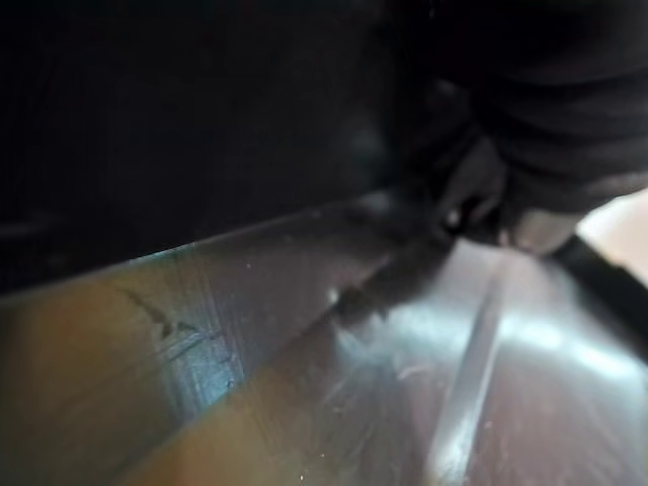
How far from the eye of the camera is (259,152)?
77 mm

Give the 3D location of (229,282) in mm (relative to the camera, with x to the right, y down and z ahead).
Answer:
(-24, 7, 70)

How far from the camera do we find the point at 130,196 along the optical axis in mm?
61

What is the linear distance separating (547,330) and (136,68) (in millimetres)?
141

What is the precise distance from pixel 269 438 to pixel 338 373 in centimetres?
2.0

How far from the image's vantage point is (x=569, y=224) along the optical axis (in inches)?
3.67

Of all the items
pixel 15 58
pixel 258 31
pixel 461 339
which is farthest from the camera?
pixel 461 339

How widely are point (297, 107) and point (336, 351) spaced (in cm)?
6.1

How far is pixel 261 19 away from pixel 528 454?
129 mm

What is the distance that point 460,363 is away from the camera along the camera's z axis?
85 millimetres

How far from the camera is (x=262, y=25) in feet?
0.21

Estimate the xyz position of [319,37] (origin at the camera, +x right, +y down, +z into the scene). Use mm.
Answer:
(-4, -51, 73)

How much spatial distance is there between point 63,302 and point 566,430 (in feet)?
0.49

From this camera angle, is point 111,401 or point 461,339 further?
point 461,339

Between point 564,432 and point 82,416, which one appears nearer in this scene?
point 82,416

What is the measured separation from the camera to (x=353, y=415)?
0.06 meters

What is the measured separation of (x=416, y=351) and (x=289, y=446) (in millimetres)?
42

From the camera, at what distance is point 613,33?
0.233 feet

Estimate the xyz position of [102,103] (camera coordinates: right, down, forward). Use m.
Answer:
(-0.039, -0.025, 0.051)

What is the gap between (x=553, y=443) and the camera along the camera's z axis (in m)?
0.11

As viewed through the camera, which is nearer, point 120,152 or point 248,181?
point 120,152

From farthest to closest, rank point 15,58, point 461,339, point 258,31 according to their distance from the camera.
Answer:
point 461,339
point 258,31
point 15,58

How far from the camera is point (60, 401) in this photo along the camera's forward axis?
0.144 ft
